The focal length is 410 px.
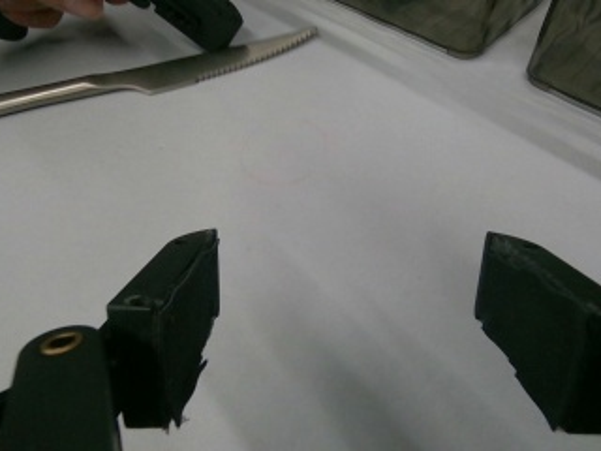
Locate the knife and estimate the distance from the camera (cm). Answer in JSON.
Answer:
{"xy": [124, 79], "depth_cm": 22.5}

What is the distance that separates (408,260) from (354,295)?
0.077 ft

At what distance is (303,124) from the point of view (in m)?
0.191

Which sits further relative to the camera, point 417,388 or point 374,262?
point 374,262

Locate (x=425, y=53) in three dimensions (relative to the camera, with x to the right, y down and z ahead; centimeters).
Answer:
(6.3, -8.7, 20.5)

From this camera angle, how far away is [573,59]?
16.3cm

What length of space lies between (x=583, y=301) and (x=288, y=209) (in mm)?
114

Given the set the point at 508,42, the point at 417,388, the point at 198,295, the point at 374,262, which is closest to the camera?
the point at 198,295

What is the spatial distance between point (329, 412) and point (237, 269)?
60 mm

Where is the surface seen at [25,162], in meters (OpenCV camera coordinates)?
(-0.138, -0.032, 0.206)

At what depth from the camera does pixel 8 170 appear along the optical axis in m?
0.205

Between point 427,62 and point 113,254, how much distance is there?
0.171 meters

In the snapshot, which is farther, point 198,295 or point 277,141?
point 277,141

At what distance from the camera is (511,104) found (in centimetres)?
17.8

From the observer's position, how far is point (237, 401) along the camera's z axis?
128 mm

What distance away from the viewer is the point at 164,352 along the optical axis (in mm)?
63

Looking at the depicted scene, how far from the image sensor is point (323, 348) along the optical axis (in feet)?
0.435

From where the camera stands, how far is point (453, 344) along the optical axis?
127 mm
